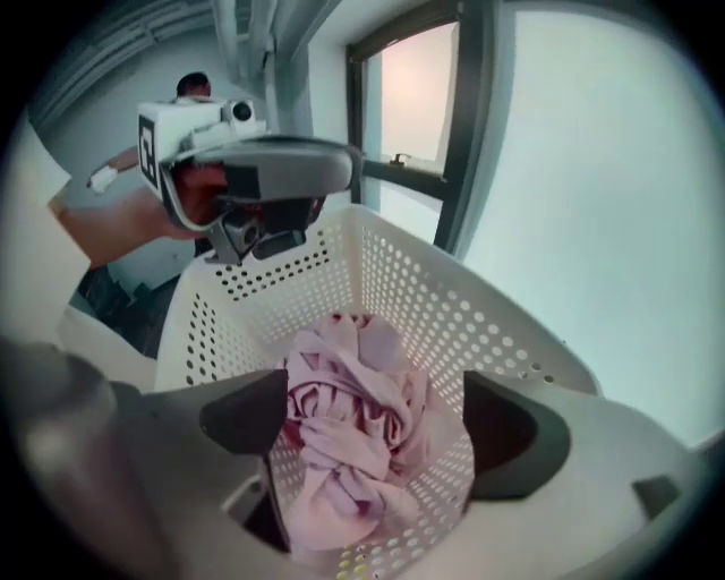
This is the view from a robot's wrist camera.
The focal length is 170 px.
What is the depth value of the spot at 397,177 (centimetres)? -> 84.0 cm
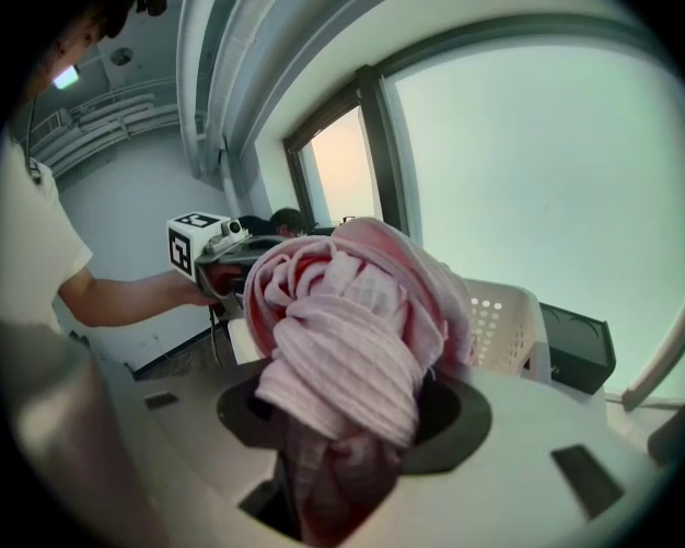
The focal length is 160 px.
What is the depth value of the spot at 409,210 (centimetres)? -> 75.8 cm
